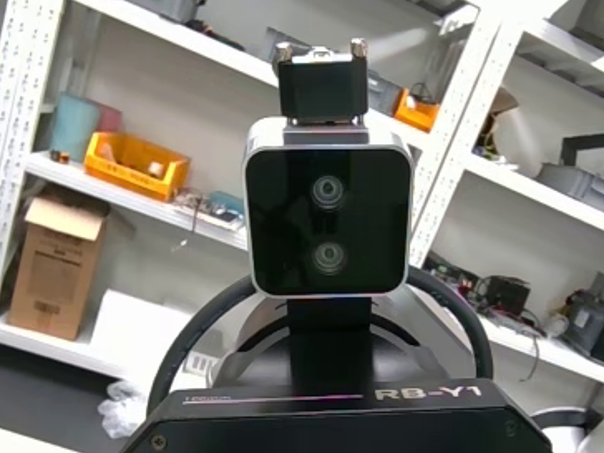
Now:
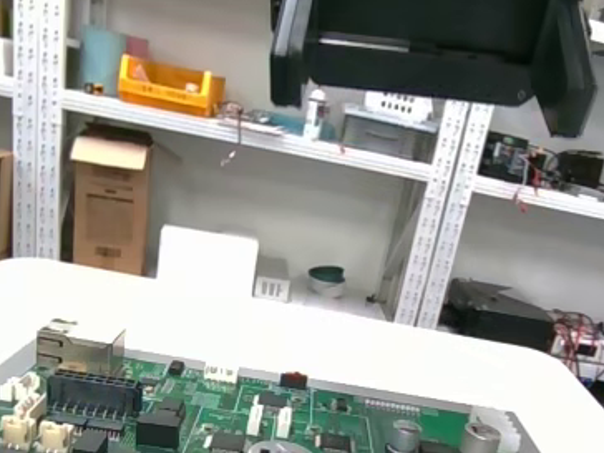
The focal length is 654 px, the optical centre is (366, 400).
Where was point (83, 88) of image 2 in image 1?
[50, 154]
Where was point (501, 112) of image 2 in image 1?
[444, 232]
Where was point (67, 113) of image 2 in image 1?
[29, 175]
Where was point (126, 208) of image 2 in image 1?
[73, 270]
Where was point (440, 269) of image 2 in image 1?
hidden
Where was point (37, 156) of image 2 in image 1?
out of view
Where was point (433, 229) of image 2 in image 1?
hidden
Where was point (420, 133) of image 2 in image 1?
hidden
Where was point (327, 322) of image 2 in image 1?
out of view
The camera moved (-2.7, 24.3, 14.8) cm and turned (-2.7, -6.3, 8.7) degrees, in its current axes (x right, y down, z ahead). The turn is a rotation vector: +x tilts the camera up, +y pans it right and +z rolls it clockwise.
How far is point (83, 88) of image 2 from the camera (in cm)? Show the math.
Same point in image 1: (50, 154)
Lens distortion: small
Without the rotation = (50, 154) rotated by (2.7, 6.3, -8.7) degrees = (96, 175)
Parallax in y = 175 - 88 = 87 px
Pixels from centre = 175 - 400 = -225 px
Depth = (focal length * move down - pixels from centre * move ahead) / parallax = (654 * 24.3 - (-225) * 14.8) / 87 = (15892.2 - (-3330)) / 87 = 19222.2 / 87 = 220.9 cm
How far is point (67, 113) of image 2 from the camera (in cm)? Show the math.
Same point in image 1: (29, 175)
Lens distortion: small
Without the rotation = (29, 175) rotated by (2.7, 6.3, -8.7) degrees = (80, 199)
Parallax in y = 199 - 113 = 86 px
Pixels from centre = 199 - 400 = -201 px
Depth = (focal length * move down - pixels from centre * move ahead) / parallax = (654 * 24.3 - (-201) * 14.8) / 86 = (15892.2 - (-2974.8)) / 86 = 18867 / 86 = 219.4 cm
